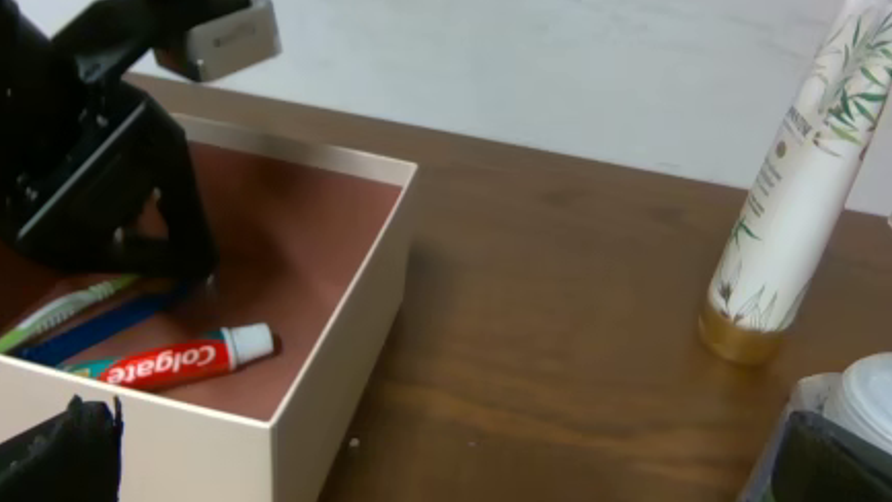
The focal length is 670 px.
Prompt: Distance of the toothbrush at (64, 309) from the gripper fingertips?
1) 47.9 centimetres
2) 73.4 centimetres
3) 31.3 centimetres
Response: 3)

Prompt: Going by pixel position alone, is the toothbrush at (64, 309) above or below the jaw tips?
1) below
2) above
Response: 2)

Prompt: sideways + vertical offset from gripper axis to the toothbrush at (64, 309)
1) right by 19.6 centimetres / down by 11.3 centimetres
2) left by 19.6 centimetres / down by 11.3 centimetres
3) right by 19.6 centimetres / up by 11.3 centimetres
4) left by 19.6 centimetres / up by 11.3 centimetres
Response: 2)

